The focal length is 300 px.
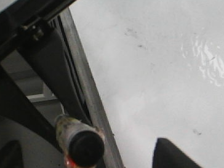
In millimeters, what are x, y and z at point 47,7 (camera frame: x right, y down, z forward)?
(-36, -42, 163)

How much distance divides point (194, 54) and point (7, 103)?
192mm

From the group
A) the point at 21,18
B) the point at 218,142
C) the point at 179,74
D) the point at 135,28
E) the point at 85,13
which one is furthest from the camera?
the point at 85,13

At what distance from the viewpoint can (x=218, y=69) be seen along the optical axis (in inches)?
10.66

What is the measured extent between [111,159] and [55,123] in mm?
141

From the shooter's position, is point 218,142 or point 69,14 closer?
point 218,142

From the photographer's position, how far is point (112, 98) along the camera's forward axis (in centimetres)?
33.7

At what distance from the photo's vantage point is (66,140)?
14.8 centimetres

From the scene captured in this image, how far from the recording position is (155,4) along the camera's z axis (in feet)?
1.114

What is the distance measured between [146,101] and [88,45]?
12.6 cm

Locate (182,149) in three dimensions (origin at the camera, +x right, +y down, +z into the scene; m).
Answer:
(0.062, 0.058, 0.272)

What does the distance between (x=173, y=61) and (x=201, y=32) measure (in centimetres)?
3.7

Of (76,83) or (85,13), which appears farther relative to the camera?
(85,13)

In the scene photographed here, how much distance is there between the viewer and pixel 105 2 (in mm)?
398

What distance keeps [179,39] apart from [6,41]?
193 millimetres

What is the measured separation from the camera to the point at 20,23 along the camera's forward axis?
150mm

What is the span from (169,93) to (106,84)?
0.083m

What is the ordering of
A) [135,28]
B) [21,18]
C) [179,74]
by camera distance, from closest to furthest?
[21,18] < [179,74] < [135,28]

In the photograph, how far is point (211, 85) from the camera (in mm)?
271

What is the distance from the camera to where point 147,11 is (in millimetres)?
346

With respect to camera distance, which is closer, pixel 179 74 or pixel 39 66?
pixel 39 66

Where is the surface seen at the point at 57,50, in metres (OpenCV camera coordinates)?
(-0.030, -0.018, 0.162)

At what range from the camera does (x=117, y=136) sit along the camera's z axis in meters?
0.318
